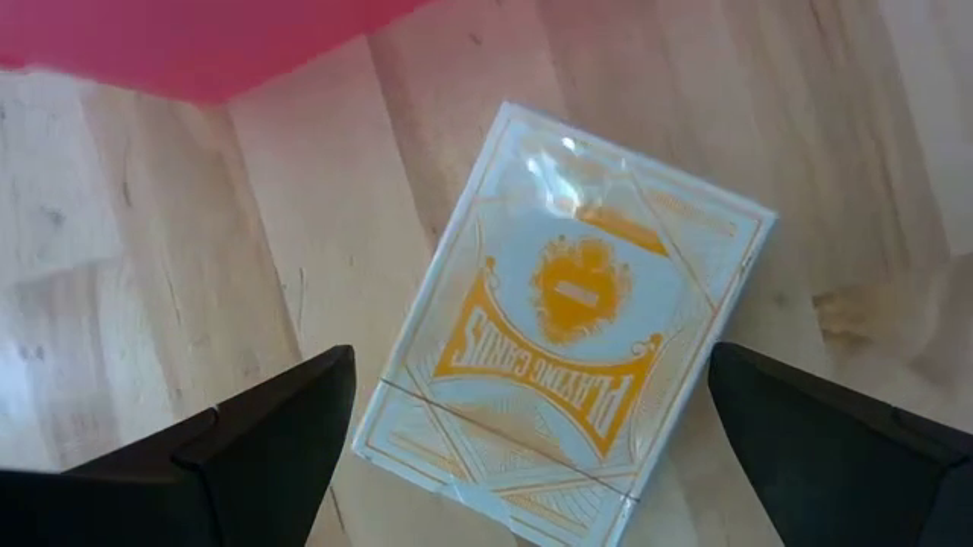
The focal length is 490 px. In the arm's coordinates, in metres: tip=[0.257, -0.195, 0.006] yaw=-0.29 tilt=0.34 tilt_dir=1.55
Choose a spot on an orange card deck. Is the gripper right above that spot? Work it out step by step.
Orange card deck: at (566, 304)
Going straight down, the gripper lands at: (536, 357)
Error right in the picture: about 0.007 m
Error up in the picture: about 0.012 m
Picture right, in the arm's axes = (cos(yaw), sin(yaw)) = (cos(-0.29), sin(-0.29)) = (0.958, -0.286)
Picture up, in the arm's axes = (-sin(yaw), cos(yaw)) = (0.286, 0.958)
Move = error right * picture right + error up * picture up = 0.007 * (0.958, -0.286) + 0.012 * (0.286, 0.958) = (0.010, 0.009) m
Target = tip + move = (0.257, -0.195) + (0.010, 0.009) = (0.267, -0.186) m
Length of the move = sqrt(0.010^2 + 0.009^2) = 0.013 m
Lined up (within 0.02 m)? 0.013 < 0.02, so yes
